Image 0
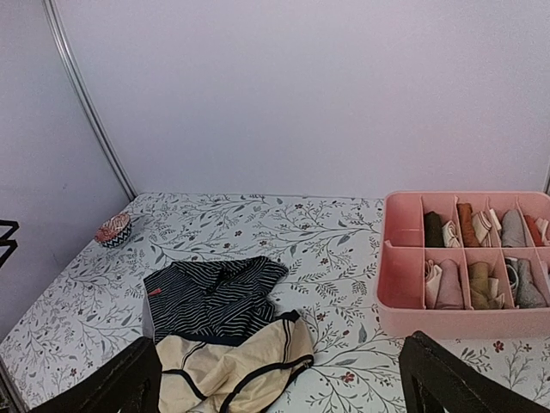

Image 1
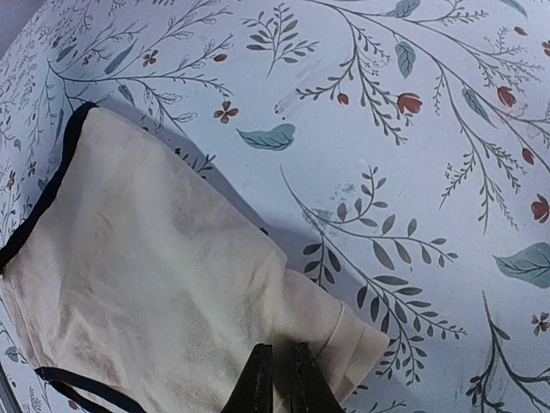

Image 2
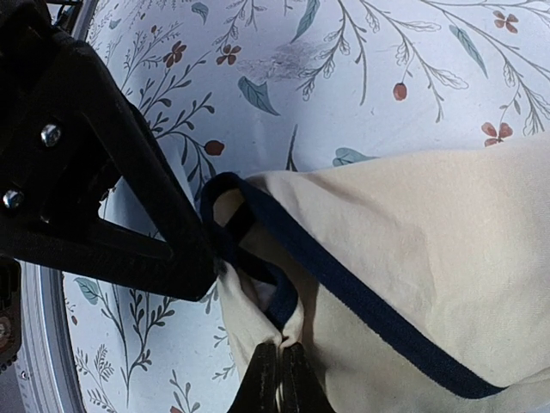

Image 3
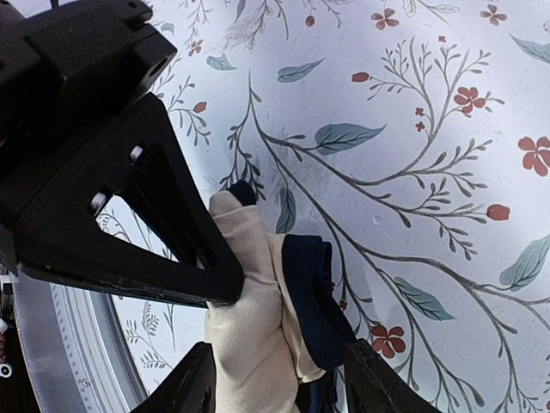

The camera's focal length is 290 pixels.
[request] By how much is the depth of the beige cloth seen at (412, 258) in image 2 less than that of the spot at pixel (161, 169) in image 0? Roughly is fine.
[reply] 75 centimetres
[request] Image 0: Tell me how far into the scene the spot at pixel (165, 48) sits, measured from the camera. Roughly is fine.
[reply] 57 centimetres
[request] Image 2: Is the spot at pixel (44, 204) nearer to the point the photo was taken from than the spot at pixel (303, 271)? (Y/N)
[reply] Y
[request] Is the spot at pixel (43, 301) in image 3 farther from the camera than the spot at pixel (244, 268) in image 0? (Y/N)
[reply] N
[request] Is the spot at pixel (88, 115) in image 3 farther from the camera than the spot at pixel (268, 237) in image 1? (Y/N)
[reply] N
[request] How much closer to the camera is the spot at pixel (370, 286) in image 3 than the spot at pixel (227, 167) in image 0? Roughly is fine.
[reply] 60 centimetres
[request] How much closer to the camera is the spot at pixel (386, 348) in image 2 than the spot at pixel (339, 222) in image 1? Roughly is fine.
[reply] 3 centimetres
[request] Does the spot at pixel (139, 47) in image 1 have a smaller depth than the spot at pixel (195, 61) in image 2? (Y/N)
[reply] N
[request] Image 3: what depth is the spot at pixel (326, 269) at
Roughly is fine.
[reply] 12 centimetres
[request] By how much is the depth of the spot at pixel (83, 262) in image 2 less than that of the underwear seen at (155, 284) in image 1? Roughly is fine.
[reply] 5 centimetres
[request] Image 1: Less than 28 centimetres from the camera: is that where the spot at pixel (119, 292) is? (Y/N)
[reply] Y
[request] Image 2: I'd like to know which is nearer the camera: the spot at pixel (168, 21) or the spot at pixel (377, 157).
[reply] The spot at pixel (377, 157)
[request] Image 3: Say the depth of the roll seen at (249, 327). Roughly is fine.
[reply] 10 centimetres
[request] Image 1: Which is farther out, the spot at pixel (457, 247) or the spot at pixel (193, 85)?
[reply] The spot at pixel (193, 85)
